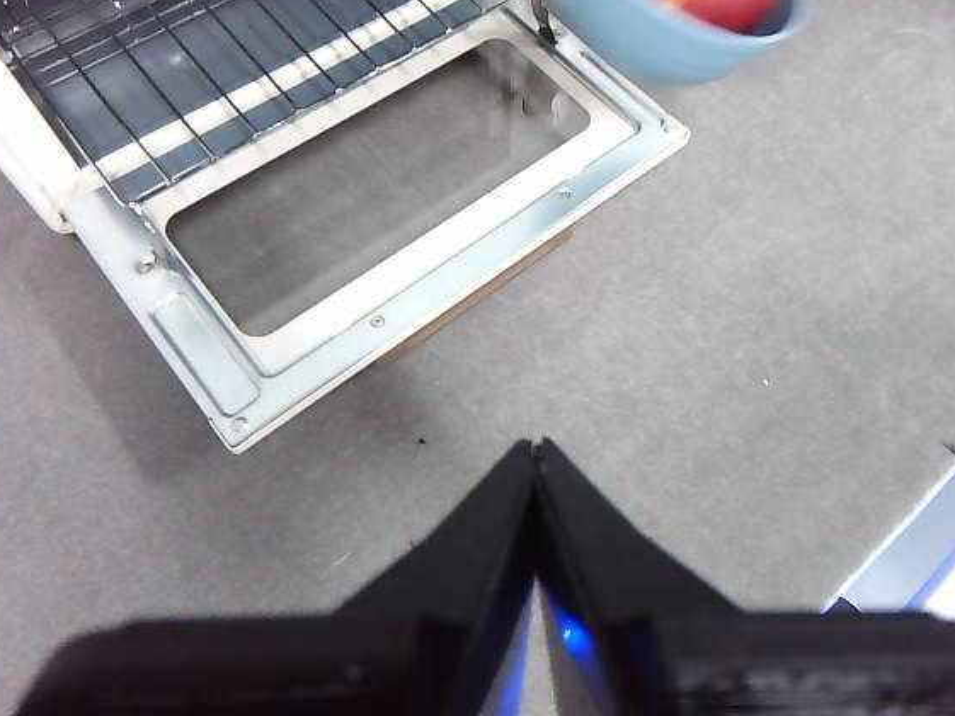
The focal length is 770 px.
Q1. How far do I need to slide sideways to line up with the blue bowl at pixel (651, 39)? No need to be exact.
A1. 5 cm right.

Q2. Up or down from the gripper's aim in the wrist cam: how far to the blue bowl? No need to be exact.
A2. 6 cm up.

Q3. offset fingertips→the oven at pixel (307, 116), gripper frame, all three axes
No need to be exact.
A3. 13 cm left, 2 cm up and 35 cm forward.

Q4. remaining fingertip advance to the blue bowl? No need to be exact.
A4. 25 cm.

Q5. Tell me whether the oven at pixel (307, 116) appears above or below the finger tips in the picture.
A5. Above.

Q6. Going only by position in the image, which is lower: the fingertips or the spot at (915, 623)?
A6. The spot at (915, 623).

